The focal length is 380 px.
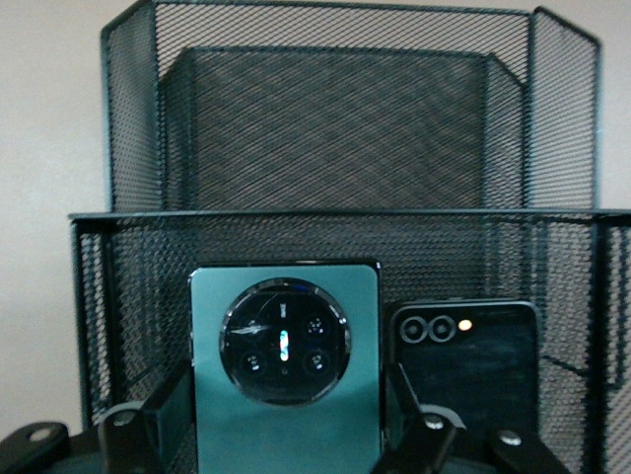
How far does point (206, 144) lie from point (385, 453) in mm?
264

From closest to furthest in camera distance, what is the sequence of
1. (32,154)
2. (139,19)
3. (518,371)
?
(518,371) < (139,19) < (32,154)

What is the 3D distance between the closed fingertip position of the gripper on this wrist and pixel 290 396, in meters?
0.026

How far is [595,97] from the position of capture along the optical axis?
0.191 m

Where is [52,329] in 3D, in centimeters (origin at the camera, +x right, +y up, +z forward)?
(-21.2, -7.3, 30.3)

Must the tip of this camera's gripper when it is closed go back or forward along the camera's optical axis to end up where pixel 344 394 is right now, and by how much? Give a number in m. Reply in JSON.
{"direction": "back", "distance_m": 0.023}

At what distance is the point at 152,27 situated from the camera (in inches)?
8.84

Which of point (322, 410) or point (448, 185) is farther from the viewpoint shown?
point (448, 185)

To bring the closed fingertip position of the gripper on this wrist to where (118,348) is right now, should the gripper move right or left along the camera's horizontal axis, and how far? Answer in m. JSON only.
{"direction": "left", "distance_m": 0.084}

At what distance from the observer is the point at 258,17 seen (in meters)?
0.298

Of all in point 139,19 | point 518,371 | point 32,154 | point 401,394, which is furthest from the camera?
point 32,154

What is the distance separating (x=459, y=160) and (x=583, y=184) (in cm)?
11.8

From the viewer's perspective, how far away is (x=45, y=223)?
0.299 metres

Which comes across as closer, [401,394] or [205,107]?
[401,394]

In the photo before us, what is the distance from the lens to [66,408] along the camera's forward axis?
306 millimetres

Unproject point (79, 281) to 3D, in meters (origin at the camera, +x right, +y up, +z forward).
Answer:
(-0.102, -0.019, 0.162)

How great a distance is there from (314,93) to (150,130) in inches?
5.29

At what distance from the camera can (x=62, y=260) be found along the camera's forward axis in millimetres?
301

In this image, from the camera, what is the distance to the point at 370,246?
28.0cm

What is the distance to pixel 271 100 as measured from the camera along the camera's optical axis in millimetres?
300

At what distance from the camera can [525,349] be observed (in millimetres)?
178

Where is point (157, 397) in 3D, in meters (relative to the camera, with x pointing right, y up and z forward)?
(-0.053, -0.052, 0.124)

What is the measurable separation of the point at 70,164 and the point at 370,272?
0.901ft

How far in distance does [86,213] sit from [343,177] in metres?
0.195

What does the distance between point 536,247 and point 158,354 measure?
0.233m

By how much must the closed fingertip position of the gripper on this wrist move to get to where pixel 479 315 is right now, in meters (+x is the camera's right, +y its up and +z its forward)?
(0.086, 0.024, 0.014)

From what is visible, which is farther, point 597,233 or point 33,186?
point 33,186
